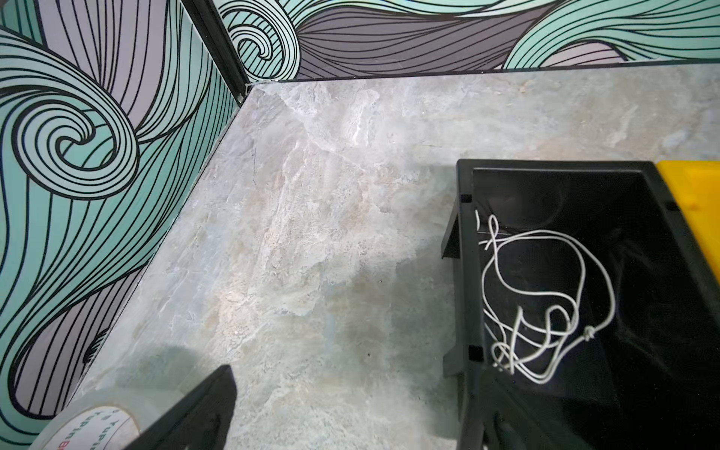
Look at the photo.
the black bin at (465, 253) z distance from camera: 15 cm
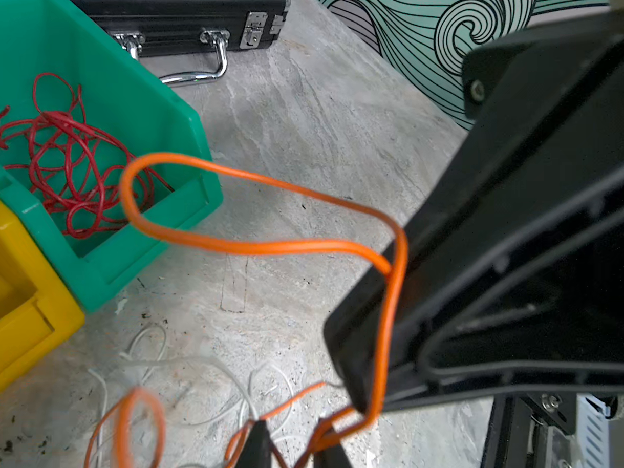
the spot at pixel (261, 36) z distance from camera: 40 cm
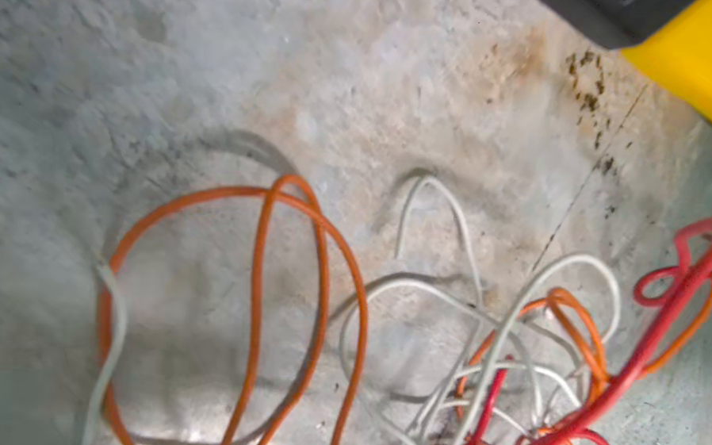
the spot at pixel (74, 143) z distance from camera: 9 cm
